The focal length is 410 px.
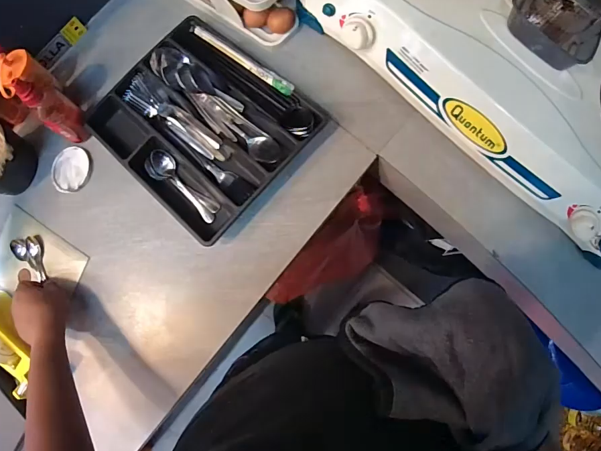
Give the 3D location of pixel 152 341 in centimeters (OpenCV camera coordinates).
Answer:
(-22.8, 17.6, 58.7)

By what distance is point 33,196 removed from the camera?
60.2 cm

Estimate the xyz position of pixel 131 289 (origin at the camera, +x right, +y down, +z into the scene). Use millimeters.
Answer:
(-262, 96, 595)

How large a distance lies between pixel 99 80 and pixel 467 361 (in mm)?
697

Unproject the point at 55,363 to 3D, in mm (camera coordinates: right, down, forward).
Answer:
(-310, 167, 431)

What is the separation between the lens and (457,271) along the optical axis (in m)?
1.419

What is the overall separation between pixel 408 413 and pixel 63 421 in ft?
1.224

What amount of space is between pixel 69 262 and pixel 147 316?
0.164 m

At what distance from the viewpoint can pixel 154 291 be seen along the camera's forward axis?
594 mm

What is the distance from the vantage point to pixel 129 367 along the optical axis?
1.902 ft

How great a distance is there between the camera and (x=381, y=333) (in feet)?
1.088

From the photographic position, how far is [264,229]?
0.603 m

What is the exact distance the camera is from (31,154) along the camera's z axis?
1.969ft

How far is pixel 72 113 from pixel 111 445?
52.8 cm

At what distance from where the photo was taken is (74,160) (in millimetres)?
608

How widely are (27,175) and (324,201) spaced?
50.8cm

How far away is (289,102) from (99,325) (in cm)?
45.4

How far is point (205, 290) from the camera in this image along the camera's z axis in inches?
23.51
